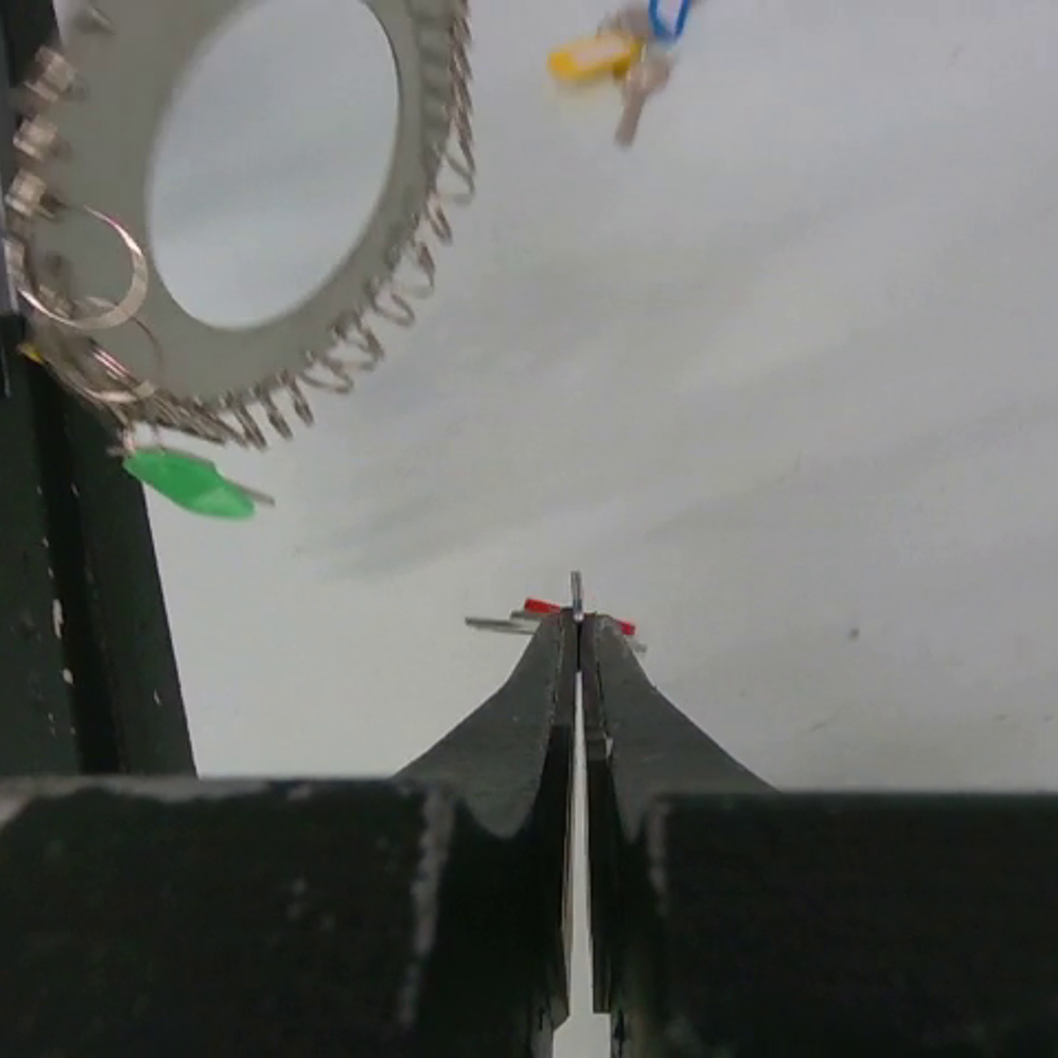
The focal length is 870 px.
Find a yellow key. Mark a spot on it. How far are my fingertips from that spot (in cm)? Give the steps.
Where the fingertips would meet: pixel (580, 631), depth ≈ 14.9 cm
Yellow key: pixel (609, 54), depth ≈ 40.1 cm
Forward = object depth − fingertip depth = 40.1 − 14.9 = 25.2 cm
Right of the fingertips ≈ 1.1 cm
Down from the fingertips ≈ -24.2 cm
Straight-line distance = √(forward² + right² + down²) = √(25.2² + 1.1² + (-24.2)²) = 35.0 cm
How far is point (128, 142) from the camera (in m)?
0.174
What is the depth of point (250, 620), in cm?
33.7
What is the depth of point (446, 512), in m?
0.344
